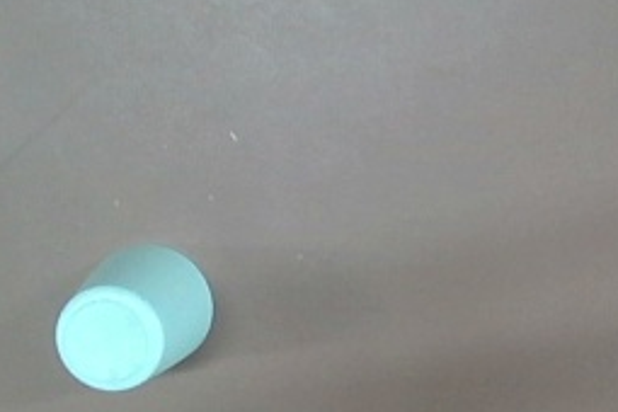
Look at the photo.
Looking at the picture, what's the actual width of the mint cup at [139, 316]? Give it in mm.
63 mm
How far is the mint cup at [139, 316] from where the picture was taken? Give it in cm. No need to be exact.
48 cm
